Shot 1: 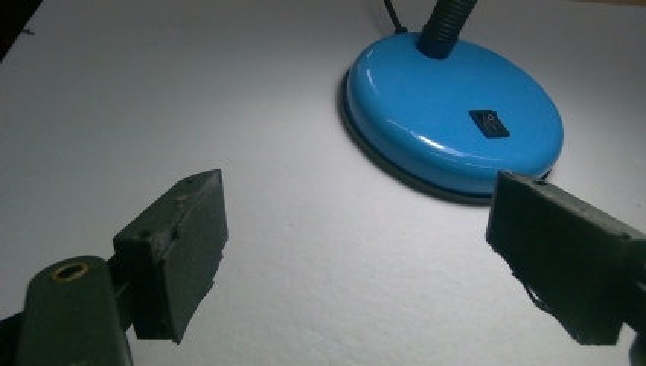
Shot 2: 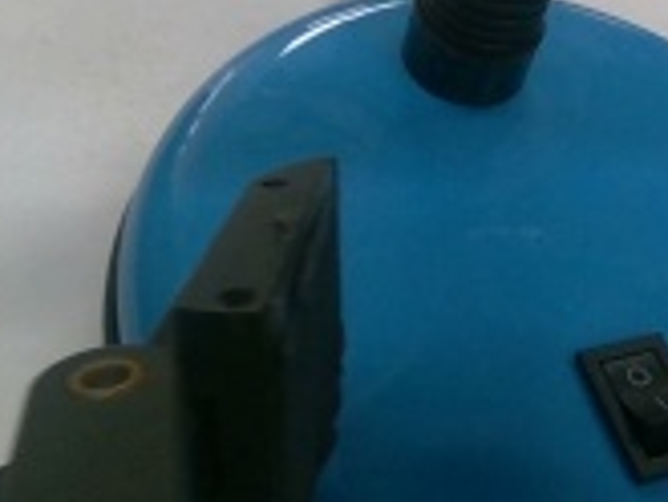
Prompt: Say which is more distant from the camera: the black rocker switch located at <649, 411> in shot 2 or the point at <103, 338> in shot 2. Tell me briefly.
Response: It's the point at <103, 338> in shot 2.

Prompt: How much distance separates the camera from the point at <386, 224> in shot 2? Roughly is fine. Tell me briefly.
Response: It's roughly 0.14 m from the lens.

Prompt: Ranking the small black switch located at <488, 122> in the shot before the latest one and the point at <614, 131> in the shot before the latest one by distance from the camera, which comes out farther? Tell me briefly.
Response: The point at <614, 131> in the shot before the latest one is farther.

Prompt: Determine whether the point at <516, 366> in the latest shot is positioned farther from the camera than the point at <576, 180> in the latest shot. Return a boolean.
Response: False

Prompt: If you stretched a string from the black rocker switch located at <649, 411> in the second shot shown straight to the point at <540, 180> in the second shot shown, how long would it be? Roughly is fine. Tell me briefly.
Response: Roughly 0.05 m.

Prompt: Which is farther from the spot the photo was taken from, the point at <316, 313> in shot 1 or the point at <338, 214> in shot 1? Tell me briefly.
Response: The point at <338, 214> in shot 1 is more distant.

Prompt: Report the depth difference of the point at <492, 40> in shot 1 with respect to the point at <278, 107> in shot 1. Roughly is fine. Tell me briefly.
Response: It's 0.10 m deeper.

